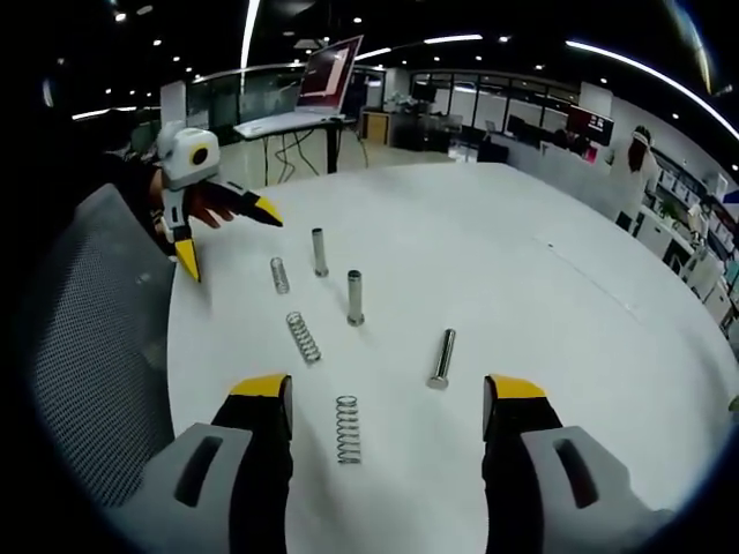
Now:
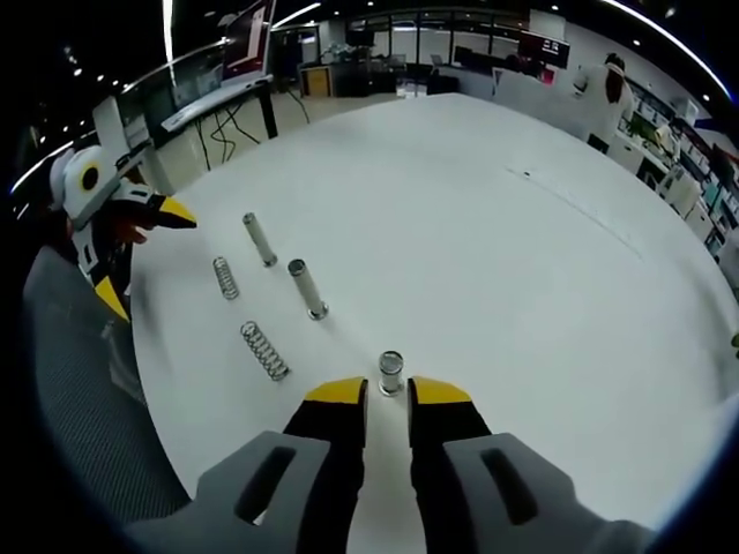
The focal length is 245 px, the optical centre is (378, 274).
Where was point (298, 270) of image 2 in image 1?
[355, 277]
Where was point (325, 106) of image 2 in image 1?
[381, 153]
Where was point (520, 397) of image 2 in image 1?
hidden
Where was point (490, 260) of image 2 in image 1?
[504, 310]
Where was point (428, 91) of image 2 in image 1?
[479, 158]
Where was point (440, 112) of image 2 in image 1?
[486, 180]
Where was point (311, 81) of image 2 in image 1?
[370, 125]
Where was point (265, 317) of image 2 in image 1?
[308, 313]
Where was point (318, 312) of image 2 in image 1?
[356, 319]
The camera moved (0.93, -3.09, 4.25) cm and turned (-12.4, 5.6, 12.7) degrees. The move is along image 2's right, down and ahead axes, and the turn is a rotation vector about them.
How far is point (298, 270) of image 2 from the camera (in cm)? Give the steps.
Match in image 1: (355, 277)
Lens distortion: small
With the camera's turn undone = (355, 277) rotated by (12.4, -5.6, -12.7) degrees = (325, 231)
Disparity in y = 231 − 270 = -39 px
Pixels from centre = 231 − 274 = -43 px
Depth = (focal length × move down − pixels from centre × move ahead) / disparity = (245 × (-3.09) − (-43) × 4.25) / (-39) = (-757.05 − (-182.75)) / (-39) = -574.3 / (-39) = 14.7 cm
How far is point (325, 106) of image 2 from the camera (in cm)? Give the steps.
Match in image 1: (381, 153)
Lens distortion: too large to triangulate
Depth ≈ 333.8 cm
